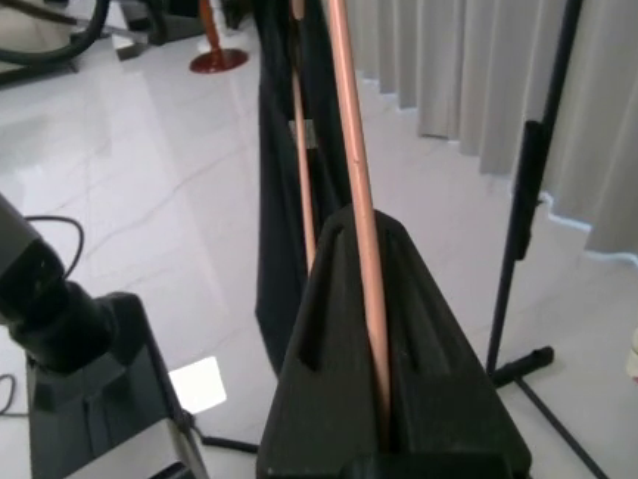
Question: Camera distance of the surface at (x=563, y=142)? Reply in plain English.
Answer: The range from the camera to the surface at (x=563, y=142) is 153.4cm.

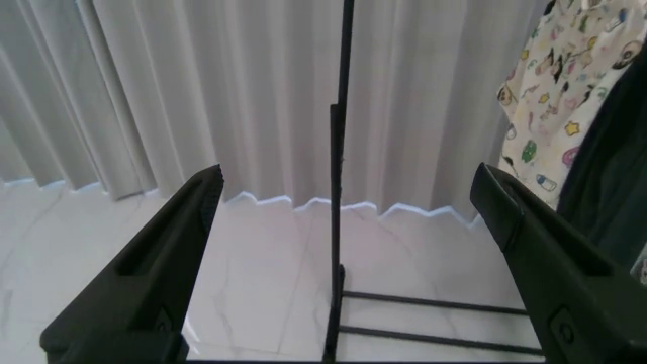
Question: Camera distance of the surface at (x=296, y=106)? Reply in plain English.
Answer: The range from the camera to the surface at (x=296, y=106) is 141.0cm.

